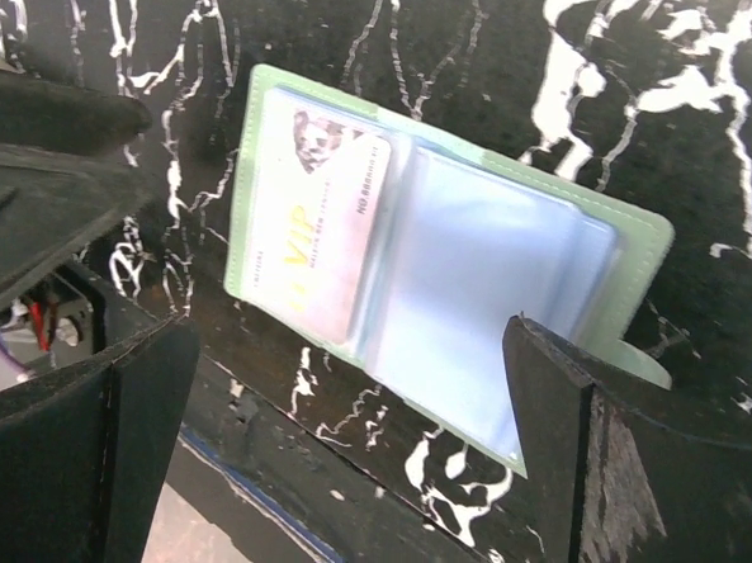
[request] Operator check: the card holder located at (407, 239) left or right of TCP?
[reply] Right.
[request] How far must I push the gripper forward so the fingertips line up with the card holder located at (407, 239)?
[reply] 4.6 cm.
